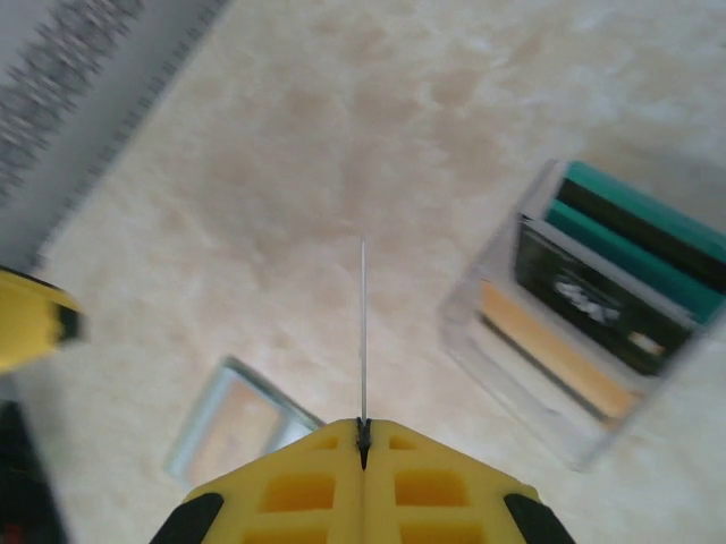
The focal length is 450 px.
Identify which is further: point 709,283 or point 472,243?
point 472,243

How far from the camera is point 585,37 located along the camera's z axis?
0.31 metres

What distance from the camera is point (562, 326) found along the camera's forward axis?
0.690ft

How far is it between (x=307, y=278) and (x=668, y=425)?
25.2 cm

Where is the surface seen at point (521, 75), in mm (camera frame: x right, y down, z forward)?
(115, -147, 323)

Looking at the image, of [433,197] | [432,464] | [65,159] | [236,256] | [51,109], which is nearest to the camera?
[432,464]

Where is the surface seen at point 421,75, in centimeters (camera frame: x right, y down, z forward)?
(4.8, -16.6, 36.6)

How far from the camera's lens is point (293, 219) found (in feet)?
1.26

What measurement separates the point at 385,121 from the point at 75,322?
26.6cm

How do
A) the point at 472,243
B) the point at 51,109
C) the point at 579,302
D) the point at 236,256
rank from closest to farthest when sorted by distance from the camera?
the point at 579,302 → the point at 472,243 → the point at 236,256 → the point at 51,109

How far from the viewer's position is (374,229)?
343mm

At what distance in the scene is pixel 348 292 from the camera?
1.103 feet

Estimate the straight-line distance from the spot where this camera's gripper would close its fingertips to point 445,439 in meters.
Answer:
0.20

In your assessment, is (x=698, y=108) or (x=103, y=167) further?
(x=103, y=167)

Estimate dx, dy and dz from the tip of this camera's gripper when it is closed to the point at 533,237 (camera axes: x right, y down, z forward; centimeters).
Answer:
(8.5, -5.5, 13.0)

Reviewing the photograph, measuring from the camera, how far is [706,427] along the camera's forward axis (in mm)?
219

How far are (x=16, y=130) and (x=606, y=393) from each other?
26.62 inches

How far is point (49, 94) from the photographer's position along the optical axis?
0.54 meters

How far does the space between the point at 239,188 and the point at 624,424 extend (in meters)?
0.36

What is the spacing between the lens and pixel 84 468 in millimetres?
411

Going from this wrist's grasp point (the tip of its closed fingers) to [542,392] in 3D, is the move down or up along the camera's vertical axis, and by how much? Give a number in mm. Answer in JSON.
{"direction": "down", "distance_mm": 31}

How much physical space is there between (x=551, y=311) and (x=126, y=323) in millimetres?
396

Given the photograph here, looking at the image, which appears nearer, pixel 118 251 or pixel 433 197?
pixel 433 197

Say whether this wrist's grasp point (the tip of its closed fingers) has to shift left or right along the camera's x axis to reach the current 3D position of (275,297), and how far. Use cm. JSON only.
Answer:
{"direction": "left", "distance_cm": 7.3}

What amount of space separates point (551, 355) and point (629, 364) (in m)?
0.04

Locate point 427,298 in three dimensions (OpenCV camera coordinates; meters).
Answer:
(0.044, 0.015, 0.307)

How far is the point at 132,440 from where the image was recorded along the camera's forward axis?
395mm
